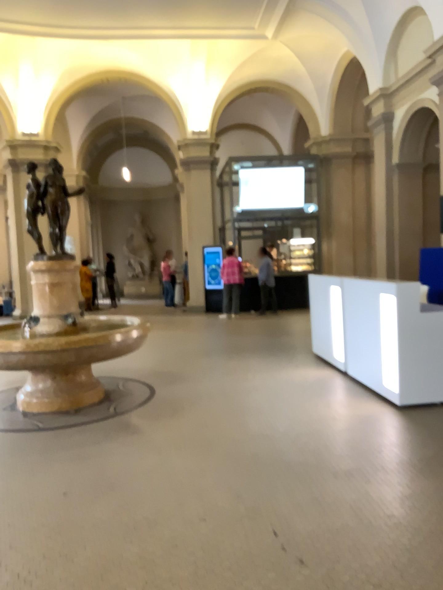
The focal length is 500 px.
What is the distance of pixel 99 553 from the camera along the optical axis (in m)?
2.48

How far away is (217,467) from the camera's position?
11.3ft

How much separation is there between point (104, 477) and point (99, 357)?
58.9 inches

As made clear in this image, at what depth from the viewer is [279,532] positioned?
2600mm

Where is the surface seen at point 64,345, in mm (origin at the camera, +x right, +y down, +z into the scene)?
(-1493, 497, 4711)

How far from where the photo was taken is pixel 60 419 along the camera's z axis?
4535 mm

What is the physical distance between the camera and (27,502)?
3.05 metres

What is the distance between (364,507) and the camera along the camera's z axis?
2.83 meters

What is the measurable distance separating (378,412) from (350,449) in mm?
934

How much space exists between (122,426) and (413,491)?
8.02ft

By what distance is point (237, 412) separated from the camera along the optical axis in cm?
464

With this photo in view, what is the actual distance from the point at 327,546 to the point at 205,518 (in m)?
0.69

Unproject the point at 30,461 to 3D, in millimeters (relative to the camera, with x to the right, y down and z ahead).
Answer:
(-1426, 1244, 3688)

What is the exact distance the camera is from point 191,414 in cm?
462

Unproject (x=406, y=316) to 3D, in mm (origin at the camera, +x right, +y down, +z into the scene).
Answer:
(1640, 201, 4445)

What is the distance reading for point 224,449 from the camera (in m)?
3.78
